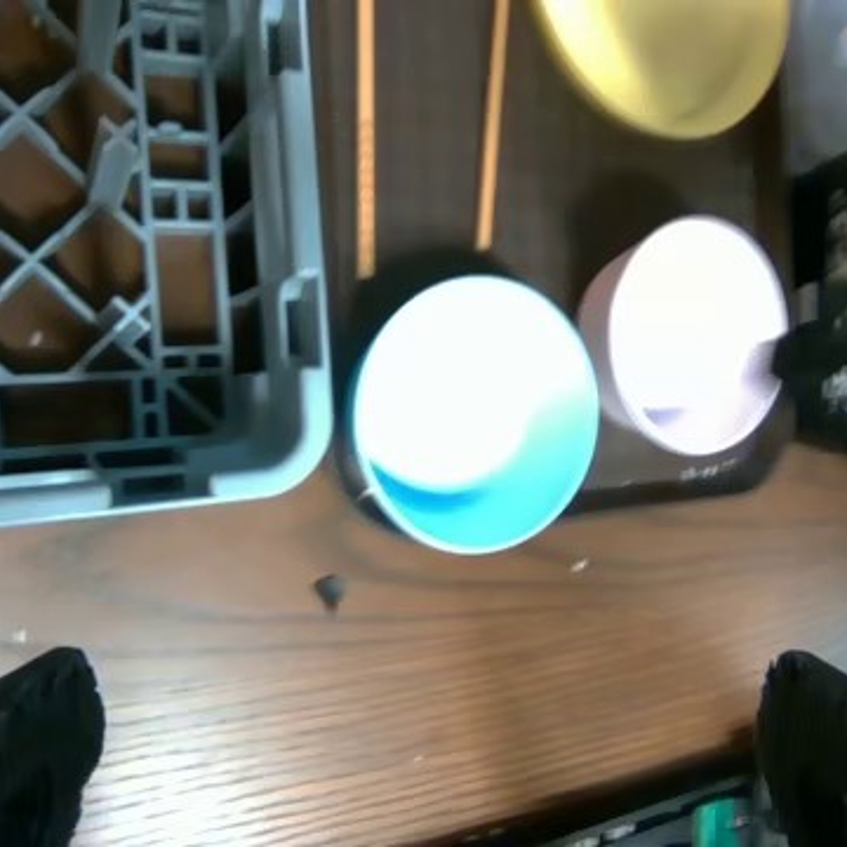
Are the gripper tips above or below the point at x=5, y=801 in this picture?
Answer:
above
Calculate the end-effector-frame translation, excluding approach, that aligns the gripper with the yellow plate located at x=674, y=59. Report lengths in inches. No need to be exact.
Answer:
6 in right, then 3 in up
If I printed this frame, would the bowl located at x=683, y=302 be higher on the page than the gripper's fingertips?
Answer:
yes
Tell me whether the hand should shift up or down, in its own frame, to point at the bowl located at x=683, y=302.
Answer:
down
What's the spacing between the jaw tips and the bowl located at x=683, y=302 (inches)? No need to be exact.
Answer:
about 14 in
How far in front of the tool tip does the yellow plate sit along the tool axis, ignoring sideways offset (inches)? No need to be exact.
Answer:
about 16 in
